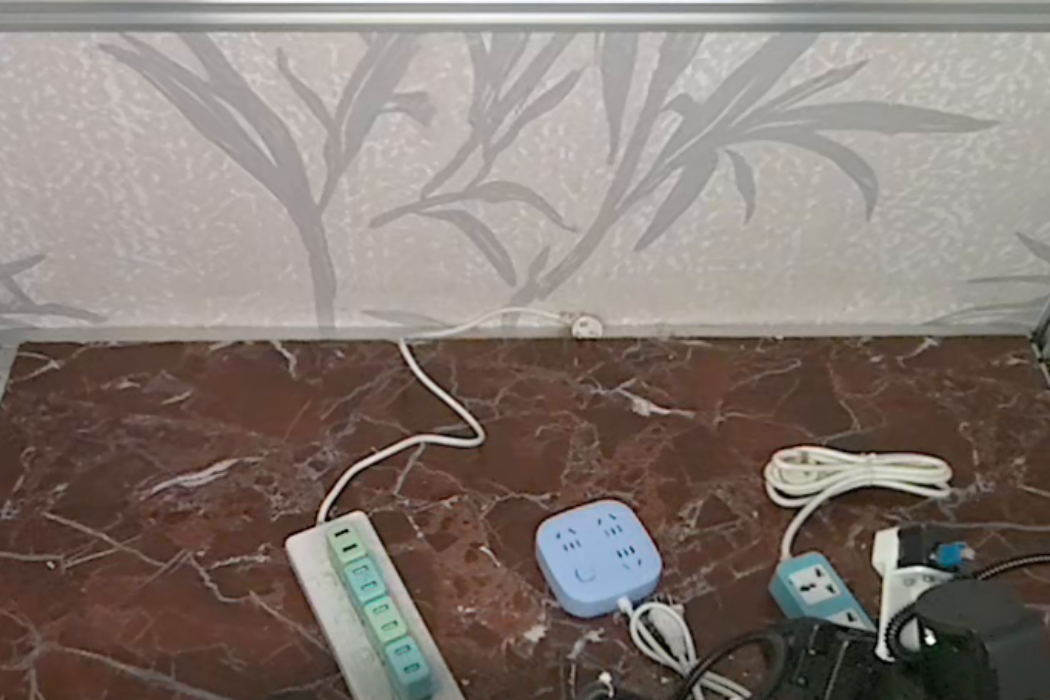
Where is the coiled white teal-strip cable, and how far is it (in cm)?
(801, 476), 109.9 cm
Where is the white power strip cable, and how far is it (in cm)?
(421, 445), 114.6 cm
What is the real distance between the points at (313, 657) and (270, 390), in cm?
33.3
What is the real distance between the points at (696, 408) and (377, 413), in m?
0.334
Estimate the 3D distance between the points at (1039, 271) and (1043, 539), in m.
0.323
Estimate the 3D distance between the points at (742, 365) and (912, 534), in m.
0.500
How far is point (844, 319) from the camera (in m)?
1.294
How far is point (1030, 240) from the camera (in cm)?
120.5
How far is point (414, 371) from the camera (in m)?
1.173
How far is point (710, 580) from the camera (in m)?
1.055
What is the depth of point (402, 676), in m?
0.908
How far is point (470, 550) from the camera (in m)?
1.073
